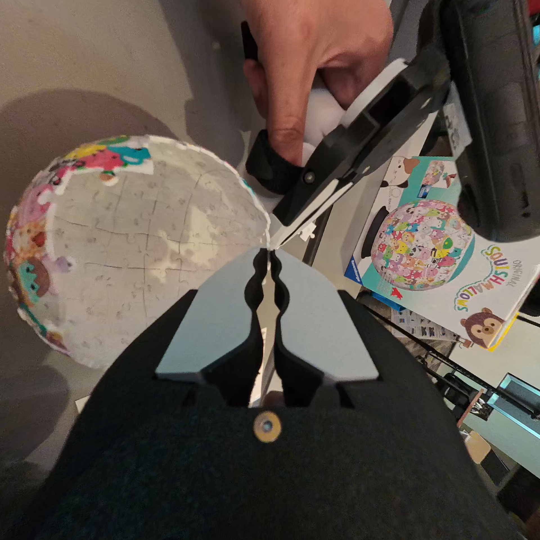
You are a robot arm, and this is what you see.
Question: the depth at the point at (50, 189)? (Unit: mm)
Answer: 76 mm

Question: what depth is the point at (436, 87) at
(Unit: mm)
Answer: 104 mm

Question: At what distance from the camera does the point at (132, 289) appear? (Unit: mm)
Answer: 124 mm

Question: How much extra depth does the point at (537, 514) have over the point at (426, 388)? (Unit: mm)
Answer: 3563 mm

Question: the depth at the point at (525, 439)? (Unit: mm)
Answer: 3734 mm

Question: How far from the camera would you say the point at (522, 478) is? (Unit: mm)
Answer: 3833 mm

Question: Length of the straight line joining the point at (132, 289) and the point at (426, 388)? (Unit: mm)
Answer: 135 mm

